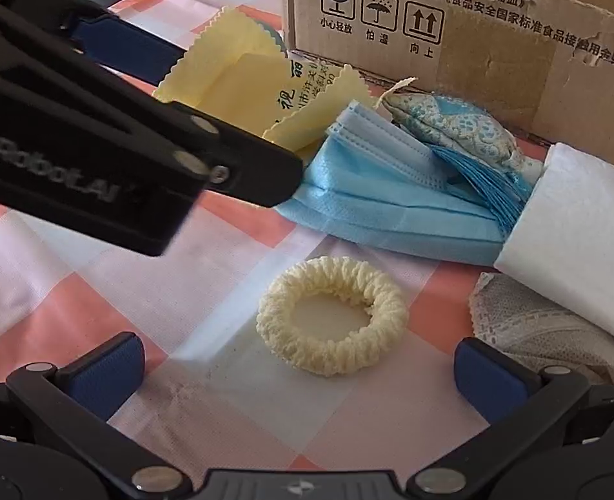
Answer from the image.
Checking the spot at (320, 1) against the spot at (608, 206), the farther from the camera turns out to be the spot at (320, 1).
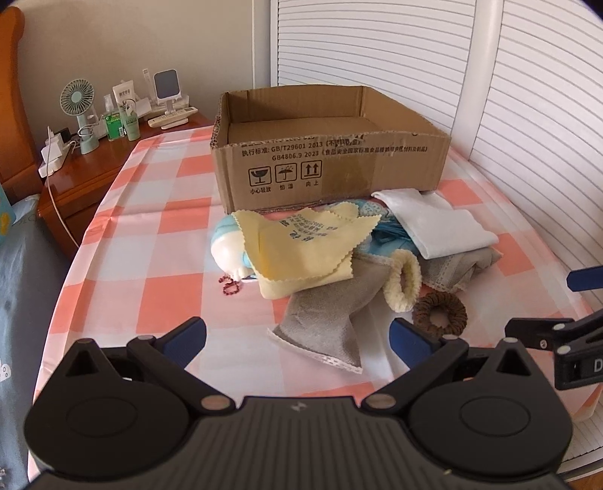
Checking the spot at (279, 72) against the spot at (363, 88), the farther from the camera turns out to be the spot at (279, 72).
